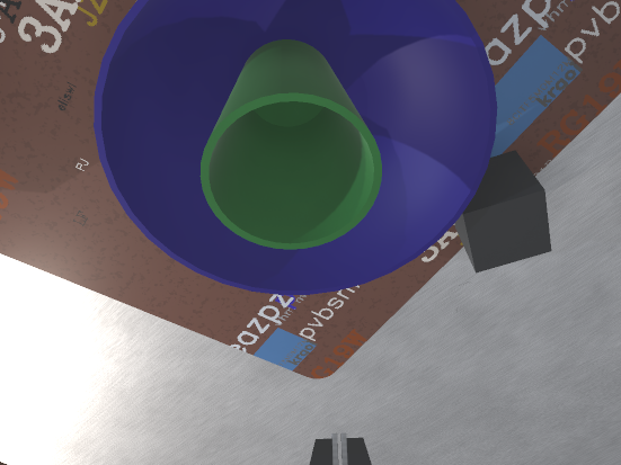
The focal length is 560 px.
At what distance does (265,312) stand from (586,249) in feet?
0.694

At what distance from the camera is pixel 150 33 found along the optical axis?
0.764 ft

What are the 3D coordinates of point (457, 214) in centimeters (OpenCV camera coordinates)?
(7.2, -0.9, 27.5)

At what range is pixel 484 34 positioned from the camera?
0.269m

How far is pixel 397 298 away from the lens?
1.220ft

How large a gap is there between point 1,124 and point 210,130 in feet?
0.338

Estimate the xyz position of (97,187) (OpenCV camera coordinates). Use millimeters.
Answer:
(-116, -25, 309)

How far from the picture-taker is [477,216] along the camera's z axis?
0.929ft

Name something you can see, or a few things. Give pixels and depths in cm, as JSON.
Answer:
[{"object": "cup", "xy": [290, 152], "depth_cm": 26.7}, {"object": "bowl", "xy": [372, 51], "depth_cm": 26.7}, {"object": "block", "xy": [505, 215], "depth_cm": 28.4}]

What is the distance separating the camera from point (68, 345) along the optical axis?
1.247 ft

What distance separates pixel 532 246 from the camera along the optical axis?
297mm

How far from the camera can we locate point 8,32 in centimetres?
25.9

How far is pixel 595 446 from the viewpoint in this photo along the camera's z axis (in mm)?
492
